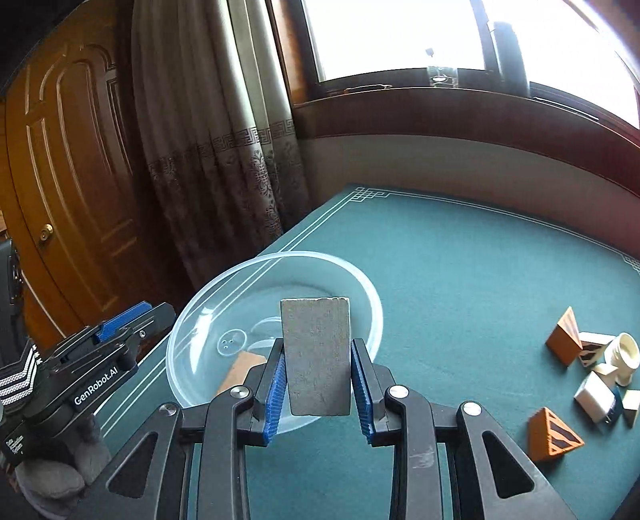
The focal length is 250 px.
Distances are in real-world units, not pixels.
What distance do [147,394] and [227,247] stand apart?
828 mm

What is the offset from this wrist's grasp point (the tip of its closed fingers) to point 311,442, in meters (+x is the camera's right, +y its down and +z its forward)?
(-0.009, 0.090, 0.035)

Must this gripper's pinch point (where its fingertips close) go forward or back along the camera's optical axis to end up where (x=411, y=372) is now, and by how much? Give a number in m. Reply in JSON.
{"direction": "forward", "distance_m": 0.065}

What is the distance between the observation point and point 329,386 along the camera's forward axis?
10.4cm

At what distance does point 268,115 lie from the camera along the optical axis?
1.868 feet

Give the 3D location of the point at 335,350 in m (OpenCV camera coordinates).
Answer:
(0.006, 0.030, 0.103)

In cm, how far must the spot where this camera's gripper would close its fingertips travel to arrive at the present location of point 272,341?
13.3

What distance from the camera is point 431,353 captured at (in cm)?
20.3

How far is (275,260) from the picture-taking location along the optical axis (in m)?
0.32

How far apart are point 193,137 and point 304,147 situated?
1.309 ft

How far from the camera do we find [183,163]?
69.4 cm

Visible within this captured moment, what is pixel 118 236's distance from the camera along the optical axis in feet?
2.55

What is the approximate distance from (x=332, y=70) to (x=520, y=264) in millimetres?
711

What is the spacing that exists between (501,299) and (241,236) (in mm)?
920

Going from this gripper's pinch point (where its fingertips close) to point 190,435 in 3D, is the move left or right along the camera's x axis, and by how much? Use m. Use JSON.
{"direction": "left", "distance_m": 0.045}

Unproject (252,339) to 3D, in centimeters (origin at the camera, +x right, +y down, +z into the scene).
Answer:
(-7.5, 6.2, 25.6)

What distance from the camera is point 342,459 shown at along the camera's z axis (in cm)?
14.9

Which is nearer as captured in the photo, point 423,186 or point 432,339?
point 432,339

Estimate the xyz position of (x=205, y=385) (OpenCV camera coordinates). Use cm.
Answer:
(-11.7, 10.5, 21.5)

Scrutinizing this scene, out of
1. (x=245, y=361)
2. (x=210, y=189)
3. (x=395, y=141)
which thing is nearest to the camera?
(x=245, y=361)

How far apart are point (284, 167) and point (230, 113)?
245 mm

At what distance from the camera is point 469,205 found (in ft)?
1.31

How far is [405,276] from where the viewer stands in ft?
0.94

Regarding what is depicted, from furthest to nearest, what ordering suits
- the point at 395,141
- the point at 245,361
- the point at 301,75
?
the point at 301,75 > the point at 395,141 > the point at 245,361

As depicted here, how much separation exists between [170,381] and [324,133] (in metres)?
0.66

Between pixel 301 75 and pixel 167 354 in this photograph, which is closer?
pixel 167 354

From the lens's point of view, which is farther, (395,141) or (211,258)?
(211,258)
